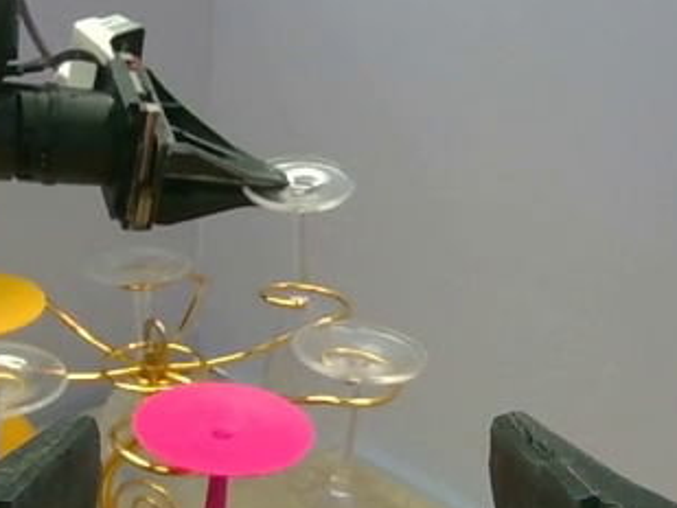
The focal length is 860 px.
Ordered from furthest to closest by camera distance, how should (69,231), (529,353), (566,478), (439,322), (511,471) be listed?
(69,231) > (439,322) > (529,353) > (511,471) > (566,478)

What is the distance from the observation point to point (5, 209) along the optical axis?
89.7 cm

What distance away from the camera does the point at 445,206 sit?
86.4 cm

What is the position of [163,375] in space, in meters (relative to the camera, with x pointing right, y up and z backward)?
(-0.091, -0.063, -0.438)

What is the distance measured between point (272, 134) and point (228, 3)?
0.159 m

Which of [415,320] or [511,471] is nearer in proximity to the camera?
[511,471]

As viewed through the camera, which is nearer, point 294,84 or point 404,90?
point 404,90

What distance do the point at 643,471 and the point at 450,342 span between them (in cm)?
22.4

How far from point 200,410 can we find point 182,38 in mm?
724

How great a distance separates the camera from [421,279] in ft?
2.947

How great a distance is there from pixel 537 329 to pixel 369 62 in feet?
1.039

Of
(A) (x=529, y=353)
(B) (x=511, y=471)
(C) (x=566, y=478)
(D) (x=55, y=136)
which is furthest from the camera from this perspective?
(A) (x=529, y=353)

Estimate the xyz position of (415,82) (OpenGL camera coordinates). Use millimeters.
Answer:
(74, 166, -863)

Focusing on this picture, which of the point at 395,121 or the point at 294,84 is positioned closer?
the point at 395,121

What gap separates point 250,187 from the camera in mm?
517

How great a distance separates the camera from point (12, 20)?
452 mm

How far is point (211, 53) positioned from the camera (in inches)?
41.07

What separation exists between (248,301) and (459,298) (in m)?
0.314

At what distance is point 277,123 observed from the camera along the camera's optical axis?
99.5cm

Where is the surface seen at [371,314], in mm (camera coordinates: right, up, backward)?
(35, -67, -953)

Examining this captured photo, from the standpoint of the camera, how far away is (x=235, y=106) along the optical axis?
1033 millimetres

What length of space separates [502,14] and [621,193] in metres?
0.191

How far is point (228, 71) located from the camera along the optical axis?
1031mm
